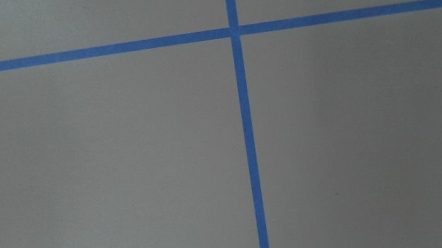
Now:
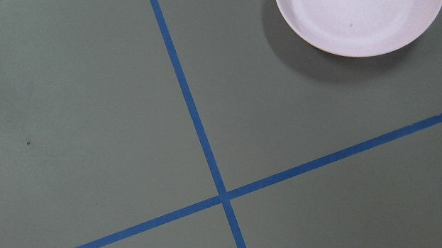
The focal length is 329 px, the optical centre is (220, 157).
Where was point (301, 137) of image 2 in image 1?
out of view
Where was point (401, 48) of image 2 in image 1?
out of view
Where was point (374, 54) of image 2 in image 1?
out of view
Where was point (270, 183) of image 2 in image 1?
[290, 25]
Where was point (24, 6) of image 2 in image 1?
out of view
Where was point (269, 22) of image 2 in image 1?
out of view
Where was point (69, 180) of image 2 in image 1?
out of view
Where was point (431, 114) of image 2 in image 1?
out of view
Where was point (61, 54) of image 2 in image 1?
out of view
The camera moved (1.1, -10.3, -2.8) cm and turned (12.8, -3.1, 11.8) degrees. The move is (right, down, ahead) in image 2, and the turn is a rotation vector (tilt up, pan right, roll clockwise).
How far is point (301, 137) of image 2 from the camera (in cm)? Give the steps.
Match in image 1: out of view, so can't triangulate
Depth ≈ 39.4 cm
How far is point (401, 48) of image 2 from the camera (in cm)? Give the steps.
Match in image 1: out of view, so can't triangulate
Depth ≈ 39.7 cm
